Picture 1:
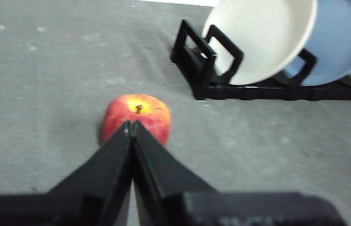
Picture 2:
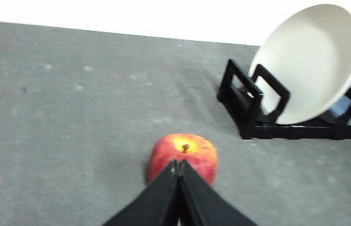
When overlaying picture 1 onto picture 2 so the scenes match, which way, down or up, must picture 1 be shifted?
Down.
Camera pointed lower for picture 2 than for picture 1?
No.
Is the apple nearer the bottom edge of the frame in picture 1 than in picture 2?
No.
